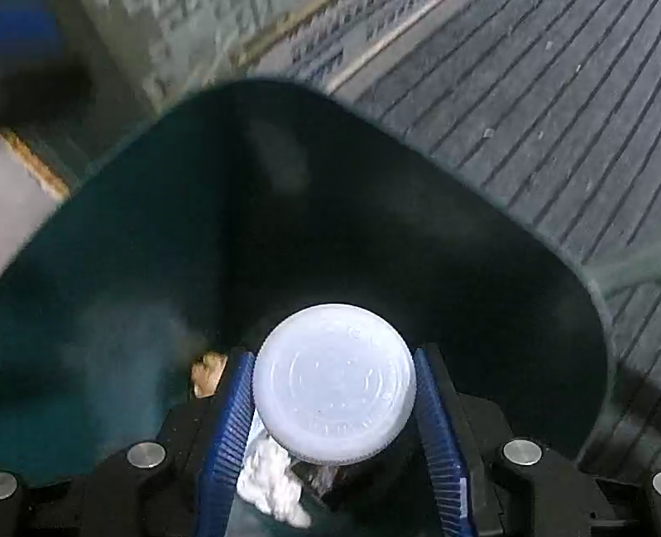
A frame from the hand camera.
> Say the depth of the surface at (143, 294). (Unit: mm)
Approximately 287 mm.
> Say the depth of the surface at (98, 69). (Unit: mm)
Approximately 275 mm.
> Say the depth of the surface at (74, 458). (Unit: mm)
Approximately 236 mm.
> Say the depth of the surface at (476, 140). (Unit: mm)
Approximately 516 mm.
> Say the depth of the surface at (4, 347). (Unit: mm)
Approximately 196 mm.
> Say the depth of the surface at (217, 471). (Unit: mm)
Approximately 83 mm.
